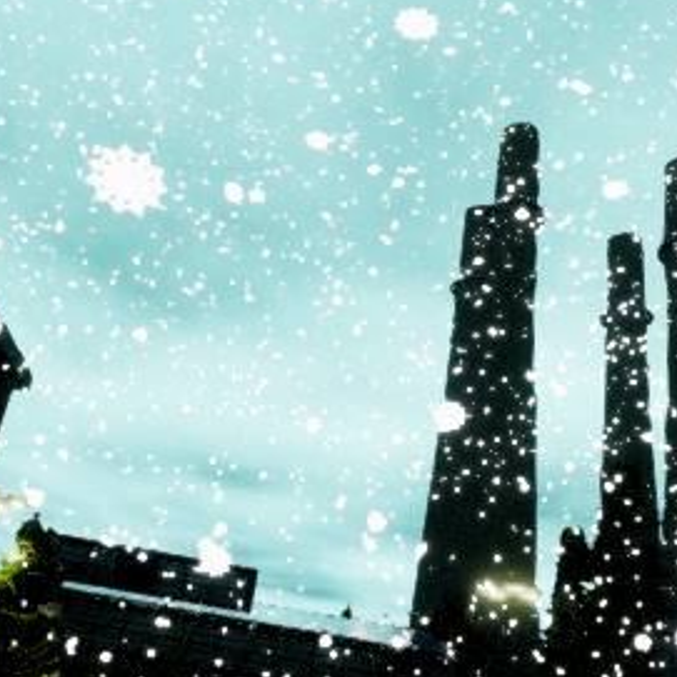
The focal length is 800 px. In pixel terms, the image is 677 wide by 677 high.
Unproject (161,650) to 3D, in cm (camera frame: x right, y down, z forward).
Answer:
(-721, 1276, 3182)

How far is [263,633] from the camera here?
32.5m

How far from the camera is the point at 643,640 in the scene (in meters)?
6.44

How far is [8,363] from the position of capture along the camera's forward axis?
102 ft

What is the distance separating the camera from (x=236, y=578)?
36360mm

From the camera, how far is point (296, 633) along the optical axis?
107 feet

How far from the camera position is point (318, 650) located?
32.6 metres

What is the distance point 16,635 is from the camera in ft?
91.0

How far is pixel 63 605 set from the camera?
3214 centimetres

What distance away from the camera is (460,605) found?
49.7 m

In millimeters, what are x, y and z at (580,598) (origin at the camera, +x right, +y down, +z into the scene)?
(14122, 15360, 46403)
